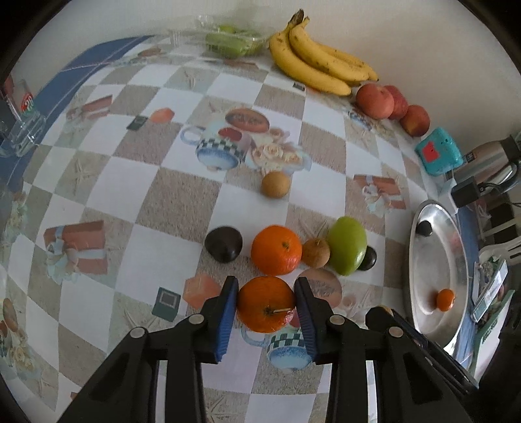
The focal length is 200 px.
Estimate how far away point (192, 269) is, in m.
0.155
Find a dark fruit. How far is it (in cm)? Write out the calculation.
Location: (223, 243)
Edge pixels: (211, 230), (237, 256)
Apparent size = √((237 - 211)² + (256 - 230)²) = 37 px
Real size ≈ 2.7 cm
Distance from the camera = focal length · real size / apparent size = 200 · 2.7 / 37 = 14.6 cm
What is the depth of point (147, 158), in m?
0.172
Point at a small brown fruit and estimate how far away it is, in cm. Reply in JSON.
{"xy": [315, 250], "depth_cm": 16.4}
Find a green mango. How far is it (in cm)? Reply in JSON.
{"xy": [346, 237], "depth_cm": 16.5}
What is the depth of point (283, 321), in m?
0.113
